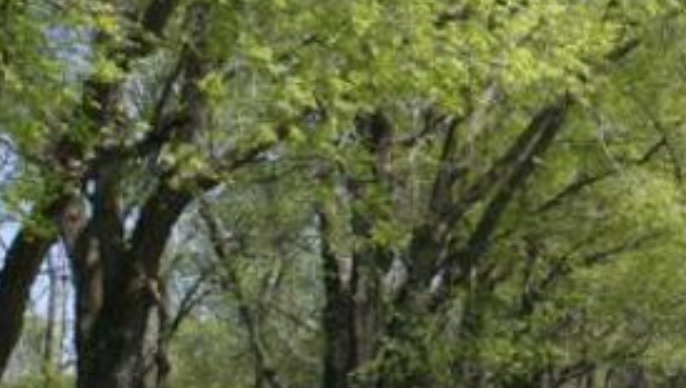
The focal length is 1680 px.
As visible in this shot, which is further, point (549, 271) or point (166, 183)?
point (549, 271)

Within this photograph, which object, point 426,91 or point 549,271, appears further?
point 549,271

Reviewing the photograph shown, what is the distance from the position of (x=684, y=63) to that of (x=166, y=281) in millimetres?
11977

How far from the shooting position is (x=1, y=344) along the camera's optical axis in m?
11.9

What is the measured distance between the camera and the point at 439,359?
21.4 meters

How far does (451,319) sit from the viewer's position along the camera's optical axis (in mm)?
25503

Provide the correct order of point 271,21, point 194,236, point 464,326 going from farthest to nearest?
point 194,236 > point 464,326 > point 271,21

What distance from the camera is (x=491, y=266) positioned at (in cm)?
2765

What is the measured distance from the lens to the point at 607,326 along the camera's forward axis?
37274 mm

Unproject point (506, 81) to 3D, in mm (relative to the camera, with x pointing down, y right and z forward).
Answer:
(-847, 1233, 12620)

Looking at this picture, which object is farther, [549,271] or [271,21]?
[549,271]

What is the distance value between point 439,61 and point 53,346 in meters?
28.9

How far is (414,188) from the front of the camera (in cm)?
2033

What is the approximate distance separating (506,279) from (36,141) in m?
20.4

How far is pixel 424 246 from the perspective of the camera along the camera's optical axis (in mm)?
19860

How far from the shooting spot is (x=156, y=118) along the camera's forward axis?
1246 centimetres

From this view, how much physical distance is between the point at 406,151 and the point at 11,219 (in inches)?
309

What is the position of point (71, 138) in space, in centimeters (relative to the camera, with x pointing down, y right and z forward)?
(-37, -179, 1123)

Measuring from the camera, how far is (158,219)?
13907mm

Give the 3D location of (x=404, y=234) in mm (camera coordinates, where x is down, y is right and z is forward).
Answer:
(357, 548, 15051)

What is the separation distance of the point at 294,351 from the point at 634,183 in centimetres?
1014

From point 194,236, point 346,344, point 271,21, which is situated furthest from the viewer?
point 194,236

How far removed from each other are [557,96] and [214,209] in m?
8.68
